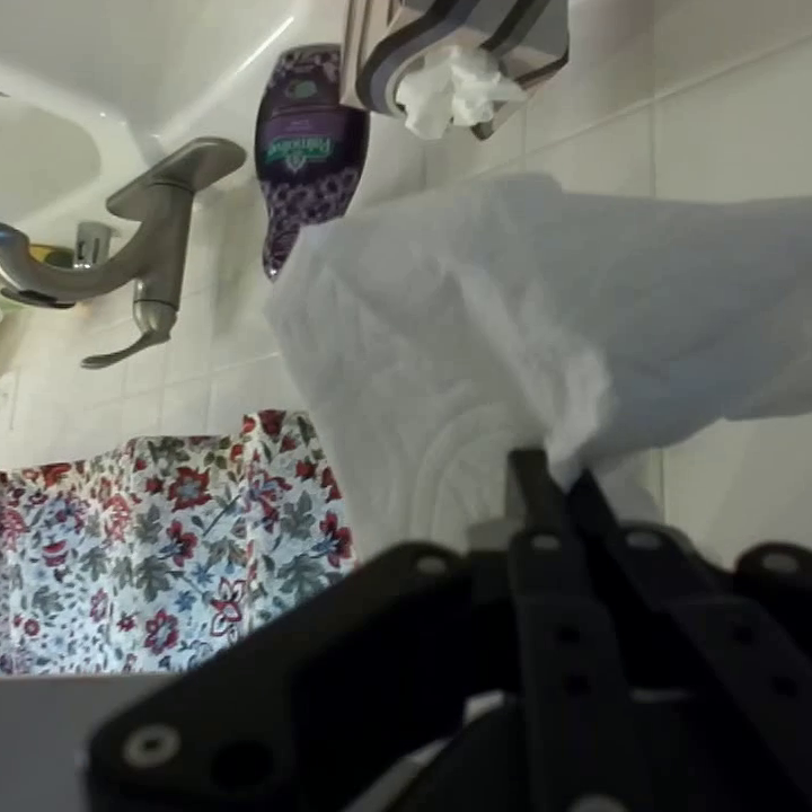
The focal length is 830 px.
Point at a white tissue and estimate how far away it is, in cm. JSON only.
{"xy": [451, 91], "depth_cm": 53.1}
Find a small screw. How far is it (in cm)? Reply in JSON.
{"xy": [151, 746], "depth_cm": 8.5}
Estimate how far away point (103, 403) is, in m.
1.191
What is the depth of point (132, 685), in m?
0.247
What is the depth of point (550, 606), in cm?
10.3
